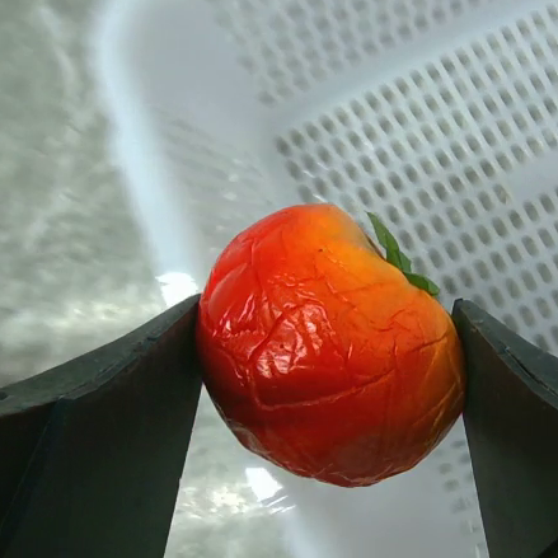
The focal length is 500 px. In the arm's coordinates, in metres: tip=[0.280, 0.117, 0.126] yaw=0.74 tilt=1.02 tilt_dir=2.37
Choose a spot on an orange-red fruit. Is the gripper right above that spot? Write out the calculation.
Orange-red fruit: pixel (331, 360)
Spot straight below the gripper: (329, 312)
Gap right in the image ≈ 0.006 m
Gap up in the image ≈ -0.011 m
Image right, in the arm's axes = (cos(yaw), sin(yaw)) = (cos(0.74), sin(0.74)) = (0.738, 0.674)
Image up, in the arm's axes = (-sin(yaw), cos(yaw)) = (-0.674, 0.738)
Move = gap right · image right + gap up · image up = 0.006 · (0.738, 0.674) + (-0.011) · (-0.674, 0.738) = (0.012, -0.004) m
Target = tip + move = (0.280, 0.117) + (0.012, -0.004) = (0.292, 0.113) m
Distance to move = √(0.012² + (-0.004)²) = 0.013 m
Lined up (within 0.02 m)? 0.013 < 0.02, so yes
